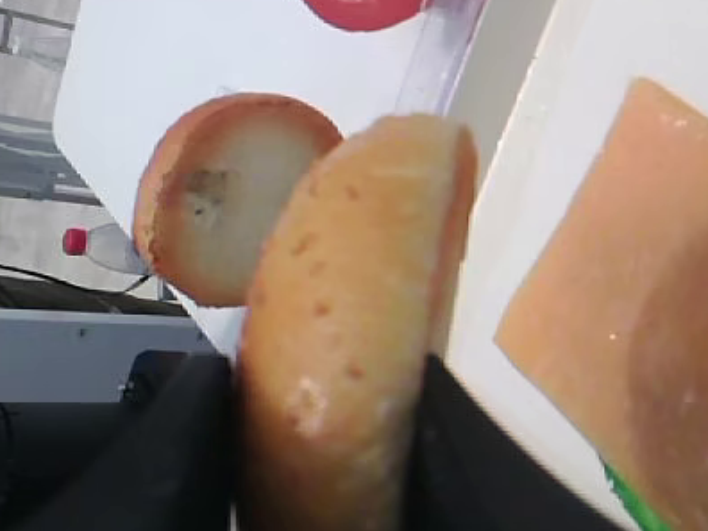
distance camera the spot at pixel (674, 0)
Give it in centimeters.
27.8cm
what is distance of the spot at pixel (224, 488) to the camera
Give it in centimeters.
10.9cm
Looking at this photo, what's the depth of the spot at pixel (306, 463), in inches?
4.0in
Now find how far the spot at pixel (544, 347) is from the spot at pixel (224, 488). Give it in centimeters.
14.5cm
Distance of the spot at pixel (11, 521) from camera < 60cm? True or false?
true
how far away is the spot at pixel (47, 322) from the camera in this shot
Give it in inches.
35.9in
